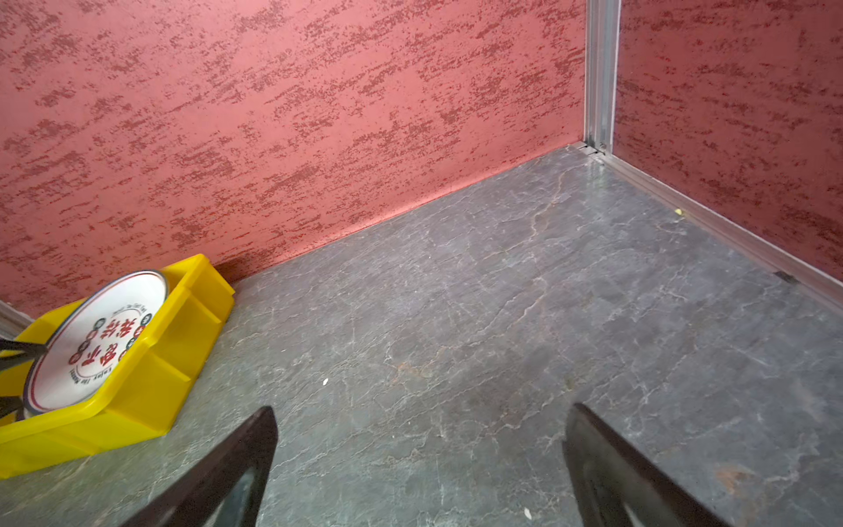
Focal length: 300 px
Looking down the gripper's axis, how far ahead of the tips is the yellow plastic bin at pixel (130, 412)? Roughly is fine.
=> The yellow plastic bin at pixel (130, 412) is 17 centimeters ahead.
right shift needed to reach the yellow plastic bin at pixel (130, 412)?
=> no
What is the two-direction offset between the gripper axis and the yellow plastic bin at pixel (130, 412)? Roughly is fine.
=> The sideways and vertical offset from the gripper's axis to the yellow plastic bin at pixel (130, 412) is 32 centimeters to the left and 21 centimeters down.
